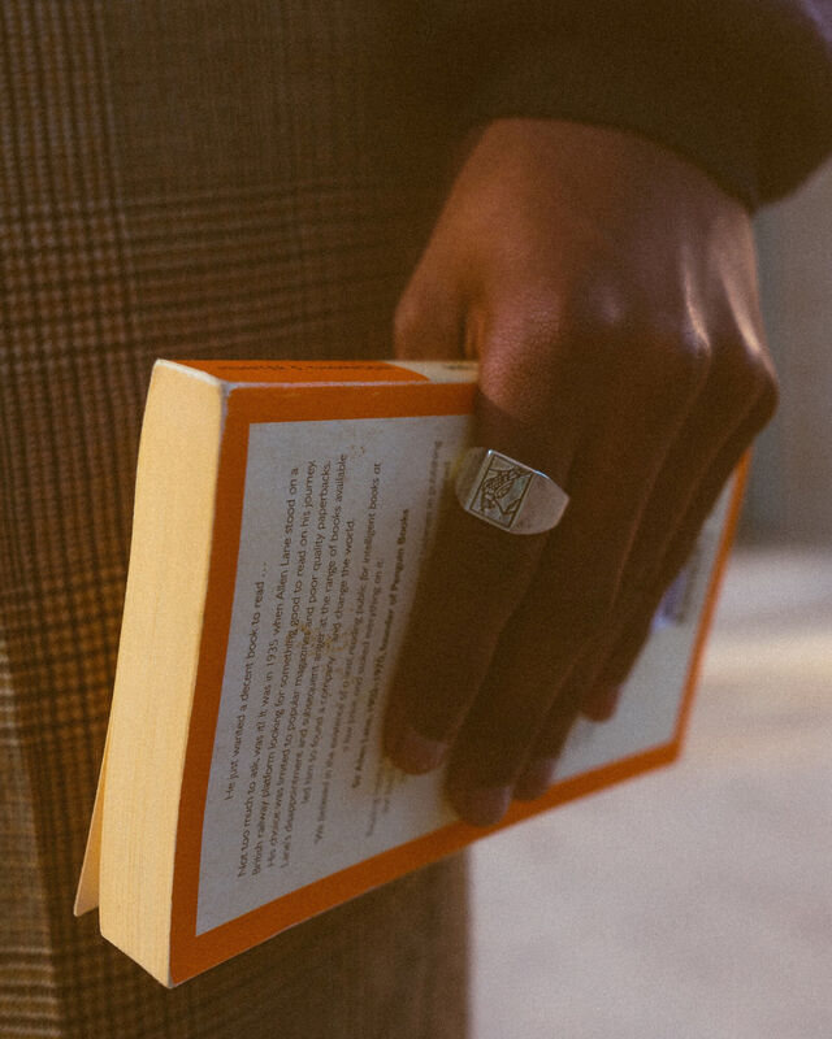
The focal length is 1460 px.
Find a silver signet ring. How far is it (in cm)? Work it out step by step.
Location: (507, 492)
Edges: (458, 469), (560, 516)
Size in the image = √((560 - 458)² + (516 - 469)²) = 112 px
Real size ≈ 2.4 cm
Depth = focal length · real size / size in the image = 1460 · 2.4 / 112 = 31.3 cm
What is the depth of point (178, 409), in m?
0.275
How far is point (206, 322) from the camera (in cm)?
31.9
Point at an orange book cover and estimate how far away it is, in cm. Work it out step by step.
Location: (337, 652)
Edges: (254, 943), (436, 366)
Size in the image = √((436 - 254)² + (943 - 366)²) = 605 px
Real size ≈ 12.7 cm
Depth = focal length · real size / size in the image = 1460 · 12.7 / 605 = 30.6 cm
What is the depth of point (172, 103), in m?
0.308
